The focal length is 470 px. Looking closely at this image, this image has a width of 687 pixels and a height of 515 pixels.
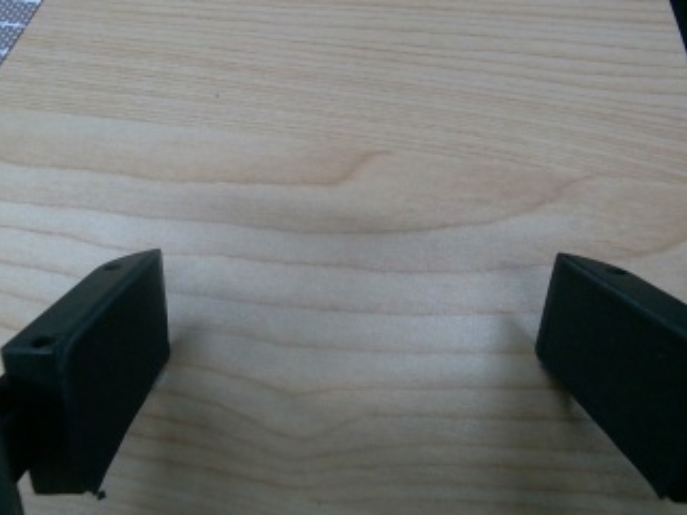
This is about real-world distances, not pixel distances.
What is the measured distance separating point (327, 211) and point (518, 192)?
0.220ft

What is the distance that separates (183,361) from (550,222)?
12.7 cm

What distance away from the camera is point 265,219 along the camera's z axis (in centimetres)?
15.7

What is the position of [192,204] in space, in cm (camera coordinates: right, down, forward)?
(-5.3, -1.8, 15.9)

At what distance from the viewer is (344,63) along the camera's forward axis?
0.20 meters

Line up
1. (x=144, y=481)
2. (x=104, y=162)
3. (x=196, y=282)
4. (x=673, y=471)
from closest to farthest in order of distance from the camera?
1. (x=673, y=471)
2. (x=144, y=481)
3. (x=196, y=282)
4. (x=104, y=162)

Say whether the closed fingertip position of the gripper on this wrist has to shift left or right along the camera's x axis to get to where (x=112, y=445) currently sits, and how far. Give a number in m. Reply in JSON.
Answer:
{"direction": "left", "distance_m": 0.039}

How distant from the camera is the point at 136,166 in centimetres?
16.6

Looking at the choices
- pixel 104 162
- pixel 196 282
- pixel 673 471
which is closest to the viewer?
pixel 673 471

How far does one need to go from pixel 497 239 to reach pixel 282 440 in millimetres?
93

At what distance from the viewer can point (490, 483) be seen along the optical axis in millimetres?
123

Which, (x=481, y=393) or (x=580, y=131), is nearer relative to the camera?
(x=481, y=393)

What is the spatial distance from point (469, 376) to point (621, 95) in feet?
0.44

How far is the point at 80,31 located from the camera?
19.9 centimetres

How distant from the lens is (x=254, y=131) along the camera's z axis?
6.91 inches

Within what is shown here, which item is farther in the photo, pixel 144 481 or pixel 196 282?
pixel 196 282

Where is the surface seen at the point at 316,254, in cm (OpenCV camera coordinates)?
(-0.9, -0.1, 15.2)

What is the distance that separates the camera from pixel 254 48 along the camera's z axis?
19.8 centimetres

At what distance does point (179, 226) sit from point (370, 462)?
96 millimetres

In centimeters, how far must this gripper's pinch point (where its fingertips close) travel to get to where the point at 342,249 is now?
4.2

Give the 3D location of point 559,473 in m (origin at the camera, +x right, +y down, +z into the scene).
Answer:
(0.056, 0.056, 0.125)

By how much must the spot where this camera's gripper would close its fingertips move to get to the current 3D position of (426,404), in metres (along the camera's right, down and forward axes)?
(0.023, 0.032, 0.019)

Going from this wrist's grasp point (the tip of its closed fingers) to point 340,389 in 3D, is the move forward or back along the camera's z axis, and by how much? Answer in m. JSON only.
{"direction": "forward", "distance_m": 0.020}

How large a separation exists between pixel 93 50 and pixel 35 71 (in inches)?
1.01

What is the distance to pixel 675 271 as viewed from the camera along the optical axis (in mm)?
155

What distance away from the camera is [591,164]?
0.575 ft

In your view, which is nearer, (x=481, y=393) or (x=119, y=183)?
(x=481, y=393)
